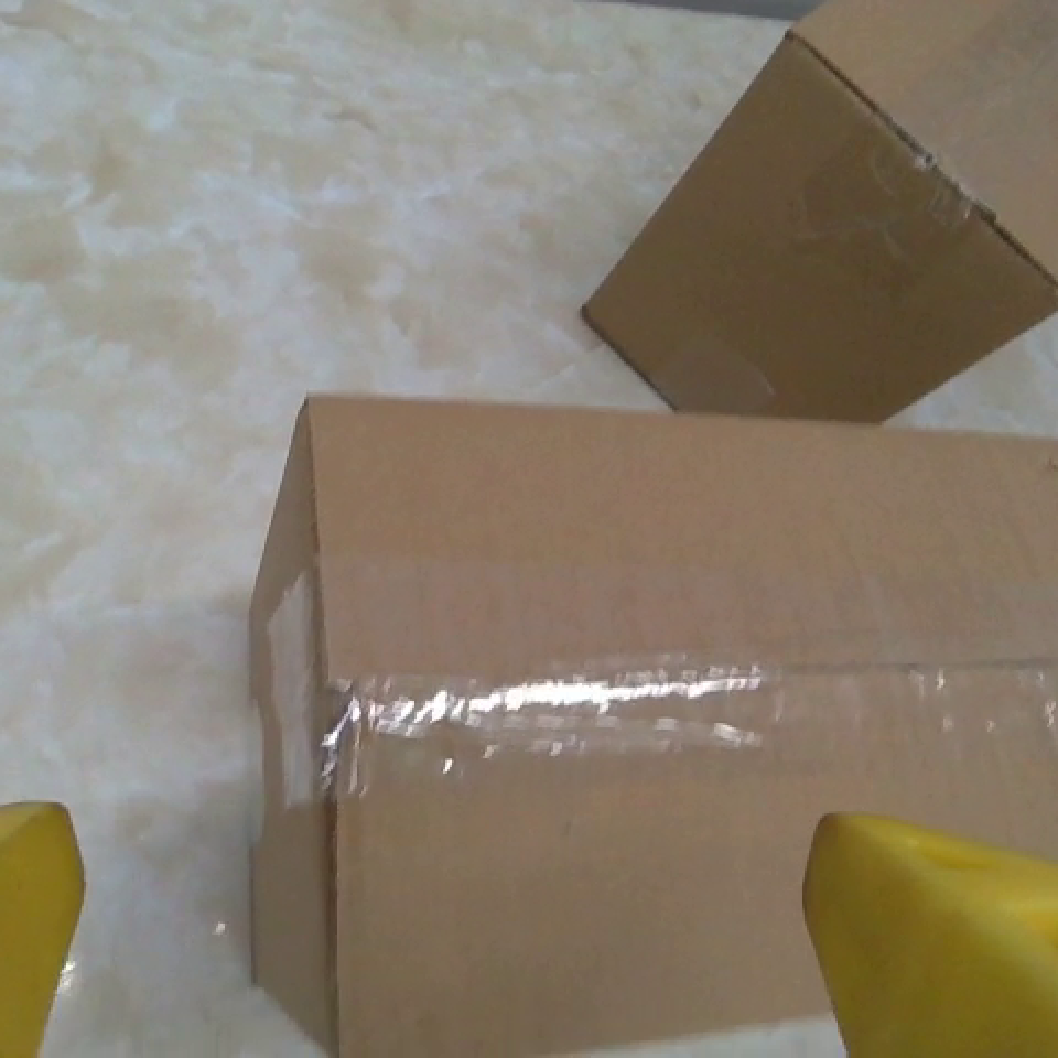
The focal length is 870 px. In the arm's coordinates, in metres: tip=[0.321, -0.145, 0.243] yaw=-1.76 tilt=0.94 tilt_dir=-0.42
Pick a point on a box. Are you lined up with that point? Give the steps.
Box: pixel (931, 166)
Going straight down, the gripper lands at: (327, 889)
Offset right in the picture: about 0.187 m
Offset up in the picture: about 0.226 m
Picture right, in the arm's axes = (cos(yaw), sin(yaw)) = (cos(-1.76), sin(-1.76)) = (-0.188, -0.982)
Picture up, in the arm's axes = (-sin(yaw), cos(yaw)) = (0.982, -0.188)
Move = offset right * picture right + offset up * picture up = 0.187 * (-0.188, -0.982) + 0.226 * (0.982, -0.188) = (0.187, -0.226) m
New position = tip + move = (0.321, -0.145) + (0.187, -0.226) = (0.508, -0.371) m
Distance to move = sqrt(0.187^2 + (-0.226)^2) = 0.293 m
Lined up (within 0.02 m)? 0.293 >= 0.02, so no
